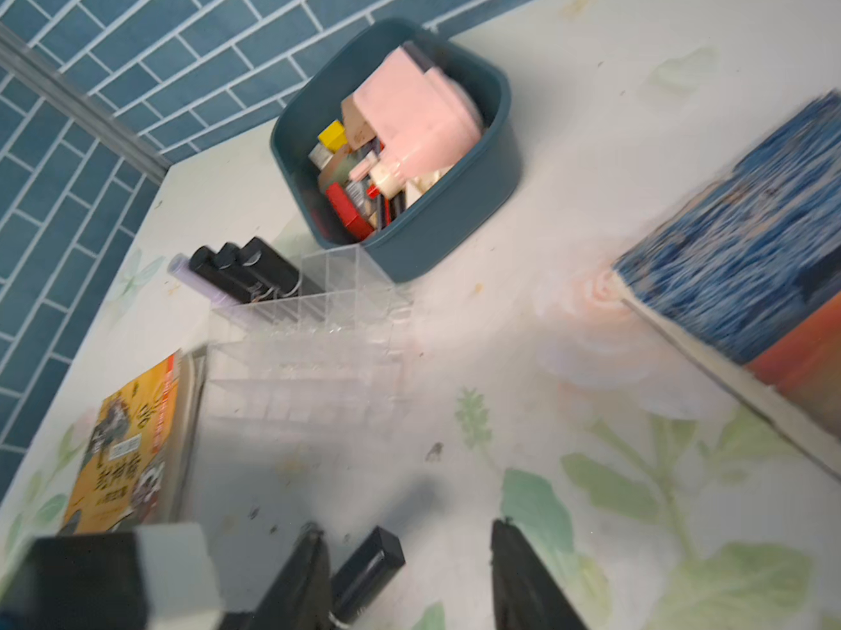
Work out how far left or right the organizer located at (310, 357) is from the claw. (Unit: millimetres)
74 left

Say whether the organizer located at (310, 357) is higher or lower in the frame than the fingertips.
Higher

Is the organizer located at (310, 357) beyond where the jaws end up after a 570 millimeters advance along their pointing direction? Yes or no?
No

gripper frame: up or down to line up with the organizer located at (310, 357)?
down

